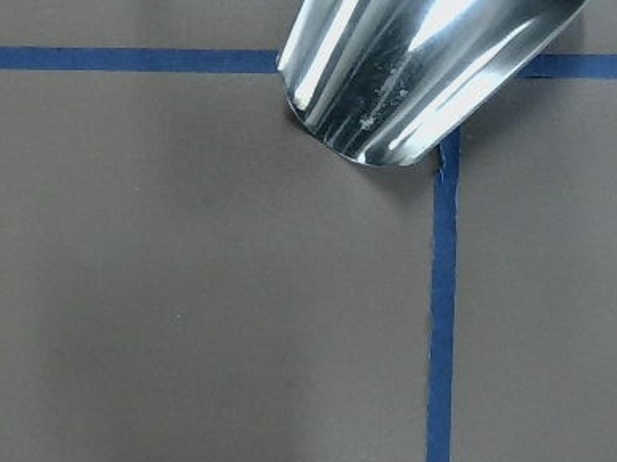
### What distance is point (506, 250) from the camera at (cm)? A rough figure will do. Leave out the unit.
31

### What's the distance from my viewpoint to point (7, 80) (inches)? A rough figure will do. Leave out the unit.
13

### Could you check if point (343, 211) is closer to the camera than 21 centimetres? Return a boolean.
false

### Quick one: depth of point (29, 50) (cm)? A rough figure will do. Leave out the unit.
32

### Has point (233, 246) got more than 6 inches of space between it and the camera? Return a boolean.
true

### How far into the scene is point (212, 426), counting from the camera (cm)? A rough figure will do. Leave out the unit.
32

